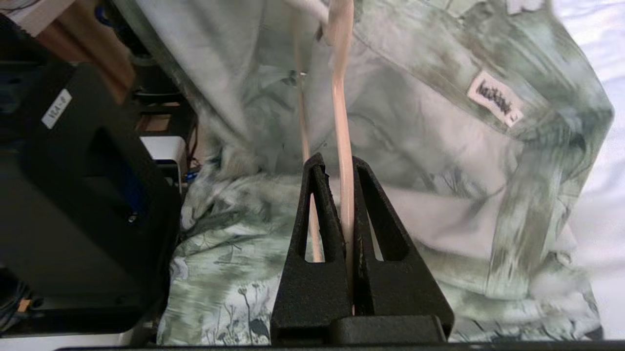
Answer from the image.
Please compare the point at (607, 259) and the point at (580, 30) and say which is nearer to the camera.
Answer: the point at (607, 259)
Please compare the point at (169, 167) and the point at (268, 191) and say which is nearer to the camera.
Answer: the point at (268, 191)
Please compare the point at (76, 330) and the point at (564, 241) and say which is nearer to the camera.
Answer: the point at (564, 241)
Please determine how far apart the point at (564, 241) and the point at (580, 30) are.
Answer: 27.6 centimetres
